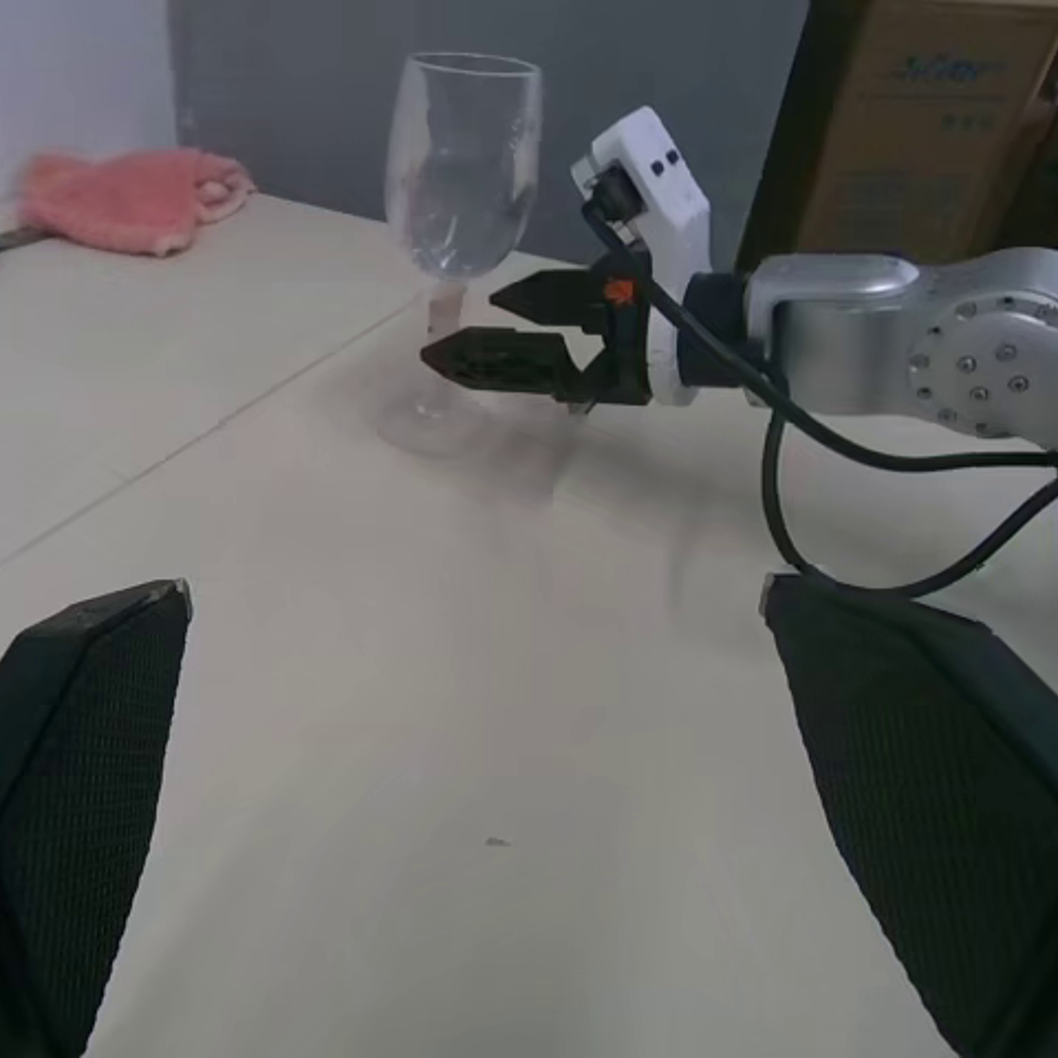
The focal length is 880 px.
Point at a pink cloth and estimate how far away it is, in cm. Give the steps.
Pixel: (131, 203)
Edge pixels: (20, 208), (247, 198)
Apparent size = √((247 - 20)² + (208 - 198)²) = 227 px
True size ≈ 19.4 cm
Distance from the camera = focal length · true size / apparent size = 880 · 19.4 / 227 = 75.2 cm
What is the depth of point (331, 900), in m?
0.24
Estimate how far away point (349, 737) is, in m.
0.28
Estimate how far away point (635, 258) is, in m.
0.34
